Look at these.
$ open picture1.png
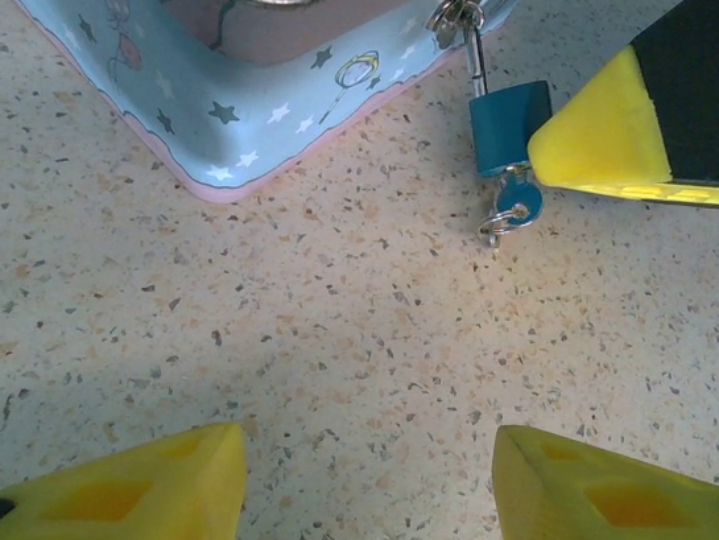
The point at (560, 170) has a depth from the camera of 144mm.
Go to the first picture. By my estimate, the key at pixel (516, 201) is 158mm from the camera.
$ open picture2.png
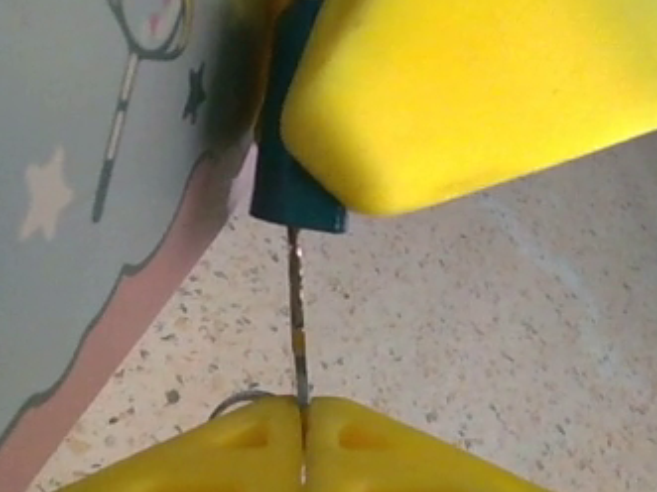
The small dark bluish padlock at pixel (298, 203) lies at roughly 84mm from the camera.
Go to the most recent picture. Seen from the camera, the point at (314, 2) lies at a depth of 83mm.
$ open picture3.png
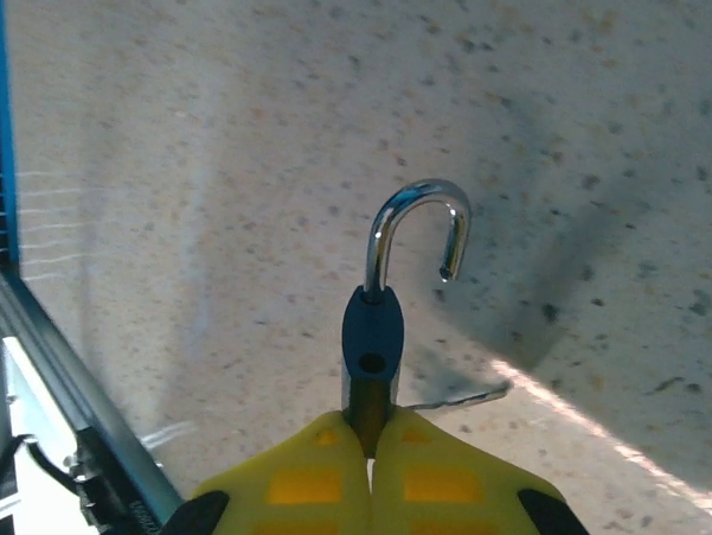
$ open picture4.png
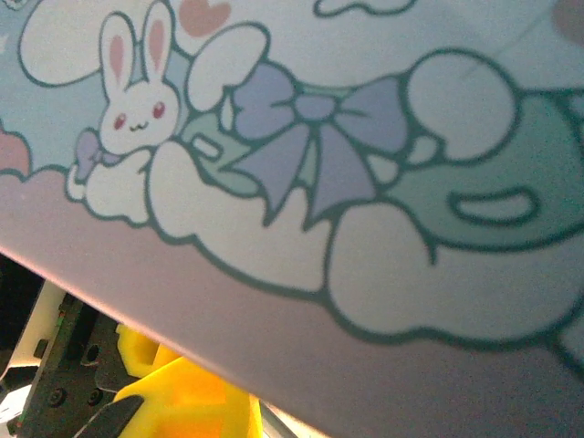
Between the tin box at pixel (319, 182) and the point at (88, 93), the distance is 52mm.
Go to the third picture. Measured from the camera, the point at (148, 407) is 258mm away.
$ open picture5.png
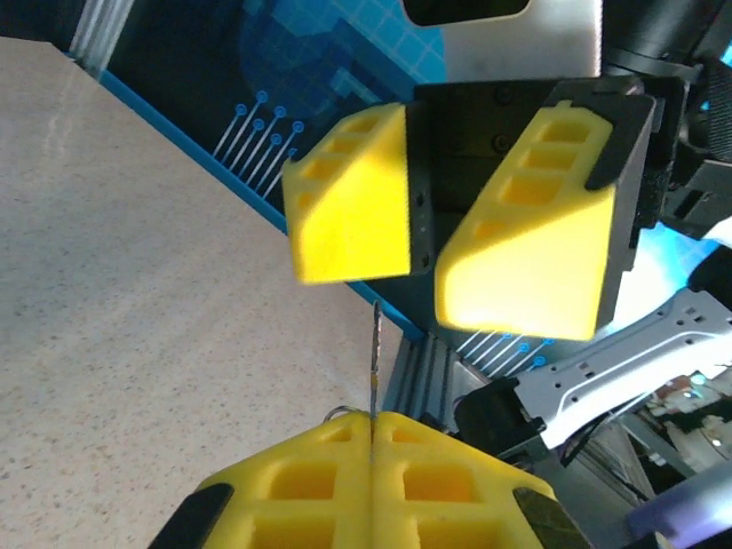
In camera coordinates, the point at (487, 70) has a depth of 145mm.
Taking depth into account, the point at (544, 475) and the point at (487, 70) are 687mm apart.
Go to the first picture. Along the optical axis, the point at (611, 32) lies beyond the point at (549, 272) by 71mm.
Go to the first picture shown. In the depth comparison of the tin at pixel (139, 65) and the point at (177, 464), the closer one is the point at (177, 464).
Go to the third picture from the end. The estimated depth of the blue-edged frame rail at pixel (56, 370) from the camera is 366mm.
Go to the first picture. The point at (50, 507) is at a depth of 65mm.
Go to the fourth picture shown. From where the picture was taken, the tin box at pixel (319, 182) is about 53mm away.
